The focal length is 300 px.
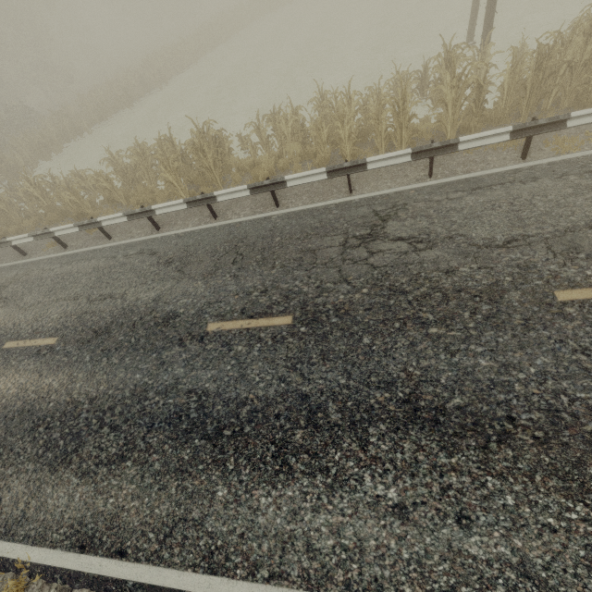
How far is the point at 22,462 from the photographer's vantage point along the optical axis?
17.2 ft

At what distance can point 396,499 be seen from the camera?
3.50 metres

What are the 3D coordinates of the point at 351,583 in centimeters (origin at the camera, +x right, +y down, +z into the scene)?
(60, 310, 320)

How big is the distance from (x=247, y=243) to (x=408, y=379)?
491 cm

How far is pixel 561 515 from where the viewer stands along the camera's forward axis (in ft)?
9.99

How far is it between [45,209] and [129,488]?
13.0m

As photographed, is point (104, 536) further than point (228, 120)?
No

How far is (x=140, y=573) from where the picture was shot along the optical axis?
150 inches

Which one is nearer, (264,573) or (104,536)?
(264,573)

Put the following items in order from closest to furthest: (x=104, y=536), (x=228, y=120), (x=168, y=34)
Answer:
(x=104, y=536) < (x=228, y=120) < (x=168, y=34)

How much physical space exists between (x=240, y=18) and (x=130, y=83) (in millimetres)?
16254

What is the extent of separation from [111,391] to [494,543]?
20.2ft

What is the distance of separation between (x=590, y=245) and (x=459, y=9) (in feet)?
66.9

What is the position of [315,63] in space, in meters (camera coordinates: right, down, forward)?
(1.25, -14.59, 18.56)

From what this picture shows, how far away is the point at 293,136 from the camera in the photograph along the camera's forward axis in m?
10.1

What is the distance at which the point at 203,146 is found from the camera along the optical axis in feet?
30.0

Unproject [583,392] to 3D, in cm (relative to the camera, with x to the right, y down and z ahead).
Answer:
(348, 117, 358)

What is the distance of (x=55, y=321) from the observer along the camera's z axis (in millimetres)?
7516

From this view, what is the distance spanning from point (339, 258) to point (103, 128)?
25.5 m

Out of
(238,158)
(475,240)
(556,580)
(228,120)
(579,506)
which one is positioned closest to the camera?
(556,580)

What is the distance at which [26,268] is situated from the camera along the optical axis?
10047mm

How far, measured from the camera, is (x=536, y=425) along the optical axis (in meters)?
3.53
